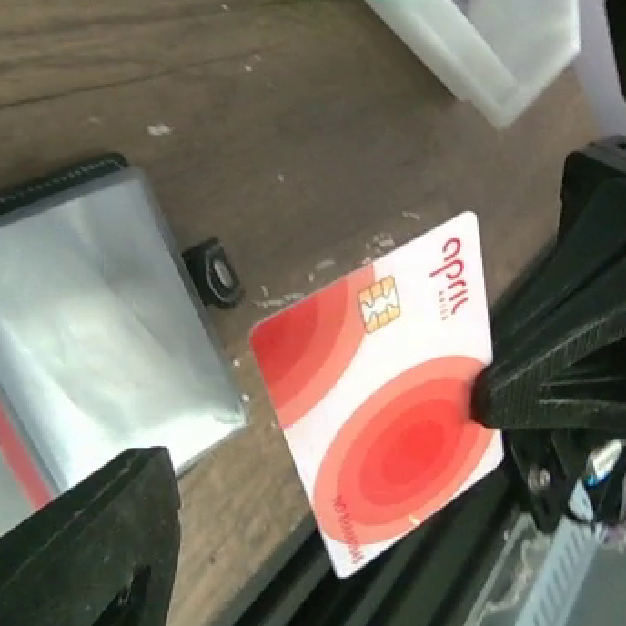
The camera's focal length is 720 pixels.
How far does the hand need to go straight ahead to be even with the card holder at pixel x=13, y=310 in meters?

0.094 metres

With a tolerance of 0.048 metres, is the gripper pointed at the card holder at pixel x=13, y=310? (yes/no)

no

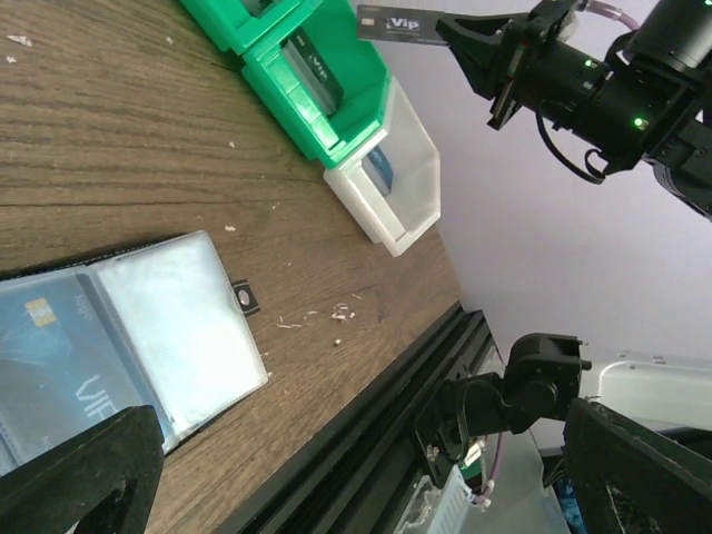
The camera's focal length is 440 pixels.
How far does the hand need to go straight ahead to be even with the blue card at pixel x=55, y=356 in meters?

0.071 metres

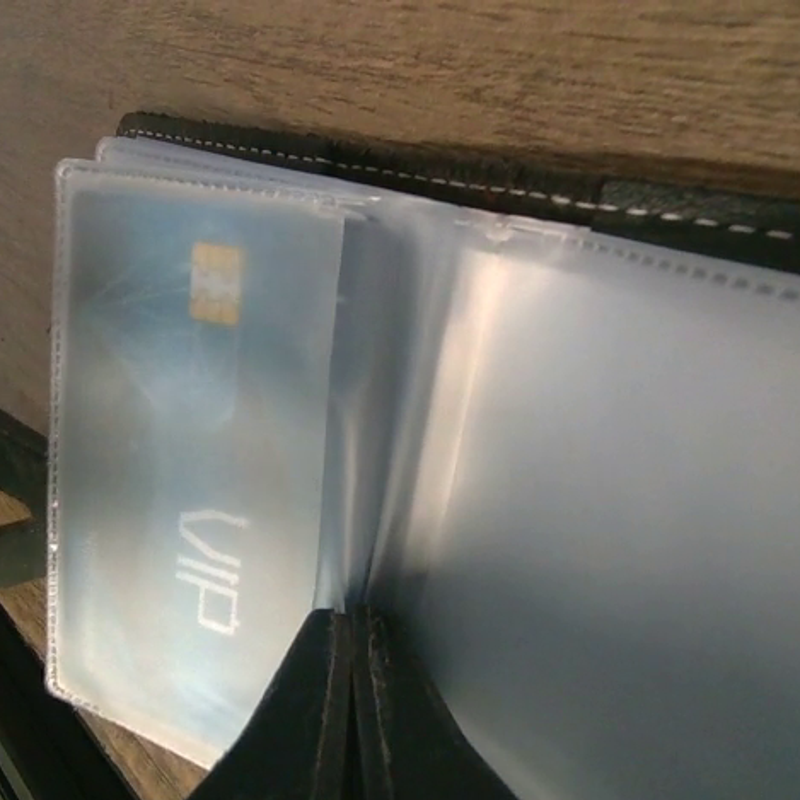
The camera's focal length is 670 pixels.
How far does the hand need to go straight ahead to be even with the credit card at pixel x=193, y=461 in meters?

0.015 metres

